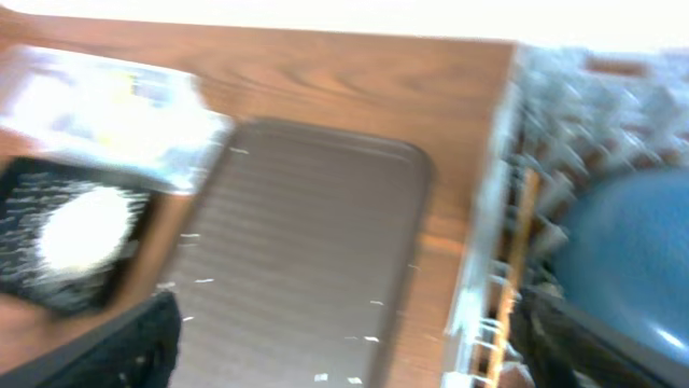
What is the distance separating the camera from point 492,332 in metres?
0.342

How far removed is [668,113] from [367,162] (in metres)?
0.340

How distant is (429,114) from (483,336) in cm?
28.9

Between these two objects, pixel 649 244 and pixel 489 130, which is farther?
pixel 489 130

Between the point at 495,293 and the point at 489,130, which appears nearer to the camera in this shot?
the point at 495,293

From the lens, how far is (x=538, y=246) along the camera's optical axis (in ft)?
1.135

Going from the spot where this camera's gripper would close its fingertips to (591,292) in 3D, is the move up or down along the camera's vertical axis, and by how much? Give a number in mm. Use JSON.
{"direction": "down", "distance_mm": 47}

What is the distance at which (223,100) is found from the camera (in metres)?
0.564

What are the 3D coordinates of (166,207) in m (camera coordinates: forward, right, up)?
(0.489, -0.246, -0.021)

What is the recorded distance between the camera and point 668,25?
0.440 m

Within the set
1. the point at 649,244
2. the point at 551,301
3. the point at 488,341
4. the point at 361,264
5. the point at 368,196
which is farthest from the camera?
the point at 368,196

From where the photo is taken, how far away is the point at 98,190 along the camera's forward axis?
0.520 metres

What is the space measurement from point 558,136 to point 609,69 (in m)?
0.084

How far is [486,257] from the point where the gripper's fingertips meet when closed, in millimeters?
264

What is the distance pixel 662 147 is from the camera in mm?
390

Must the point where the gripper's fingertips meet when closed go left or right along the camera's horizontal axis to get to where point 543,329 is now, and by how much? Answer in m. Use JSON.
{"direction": "right", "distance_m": 0.051}

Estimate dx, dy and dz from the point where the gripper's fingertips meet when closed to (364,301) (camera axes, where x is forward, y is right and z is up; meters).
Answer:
(0.294, 0.026, -0.086)

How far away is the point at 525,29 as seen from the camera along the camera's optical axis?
1.626ft

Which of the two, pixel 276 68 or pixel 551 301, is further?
pixel 276 68

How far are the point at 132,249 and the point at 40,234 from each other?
6.40 inches

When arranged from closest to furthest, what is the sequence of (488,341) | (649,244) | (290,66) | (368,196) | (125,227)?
1. (649,244)
2. (488,341)
3. (368,196)
4. (125,227)
5. (290,66)

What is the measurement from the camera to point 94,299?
1.458 ft

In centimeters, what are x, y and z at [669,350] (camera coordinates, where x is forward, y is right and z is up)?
(25.0, 23.6, -11.4)

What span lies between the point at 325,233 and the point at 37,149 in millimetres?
533

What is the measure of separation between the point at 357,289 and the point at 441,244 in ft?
0.361

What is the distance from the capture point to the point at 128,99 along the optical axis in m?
0.557

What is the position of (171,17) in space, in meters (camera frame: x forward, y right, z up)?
(0.669, -0.328, 0.337)
